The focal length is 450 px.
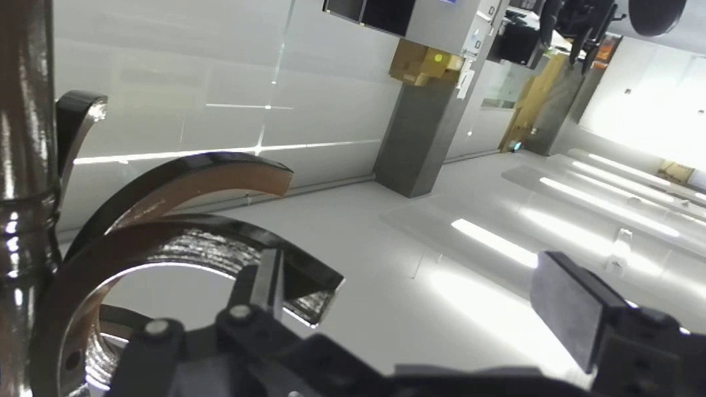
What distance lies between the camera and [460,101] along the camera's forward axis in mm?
4610

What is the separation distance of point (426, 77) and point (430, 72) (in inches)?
2.35

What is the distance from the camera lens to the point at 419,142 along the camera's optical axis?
464.0cm

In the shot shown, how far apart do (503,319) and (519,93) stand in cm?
491.6

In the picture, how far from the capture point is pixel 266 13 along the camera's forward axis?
284.7 centimetres

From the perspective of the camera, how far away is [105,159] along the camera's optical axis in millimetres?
2434

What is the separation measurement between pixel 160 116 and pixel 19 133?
2665 millimetres

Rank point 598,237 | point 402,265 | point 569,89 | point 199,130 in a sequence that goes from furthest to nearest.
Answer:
point 569,89, point 598,237, point 402,265, point 199,130

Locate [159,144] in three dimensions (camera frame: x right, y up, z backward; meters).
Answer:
(-1.165, 0.324, -2.660)

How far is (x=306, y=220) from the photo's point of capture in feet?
11.794

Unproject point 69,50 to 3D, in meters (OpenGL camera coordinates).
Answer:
(-1.313, 0.689, -2.024)

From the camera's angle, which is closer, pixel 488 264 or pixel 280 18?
pixel 280 18

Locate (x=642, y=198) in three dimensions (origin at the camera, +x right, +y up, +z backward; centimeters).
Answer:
(417.0, -0.6, -691.7)

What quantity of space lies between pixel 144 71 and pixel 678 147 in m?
7.849

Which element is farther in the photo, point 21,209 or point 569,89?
point 569,89

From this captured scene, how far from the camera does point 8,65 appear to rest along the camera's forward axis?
144 mm

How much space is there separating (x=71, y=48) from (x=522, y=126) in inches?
270.02

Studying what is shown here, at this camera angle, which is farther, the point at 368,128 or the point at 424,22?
the point at 368,128

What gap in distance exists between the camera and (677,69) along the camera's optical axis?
23.495ft

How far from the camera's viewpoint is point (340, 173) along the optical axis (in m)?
4.453

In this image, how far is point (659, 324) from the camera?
117 millimetres

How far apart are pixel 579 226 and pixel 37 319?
5.589 m

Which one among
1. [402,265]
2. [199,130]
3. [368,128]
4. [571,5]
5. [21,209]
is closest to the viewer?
[21,209]
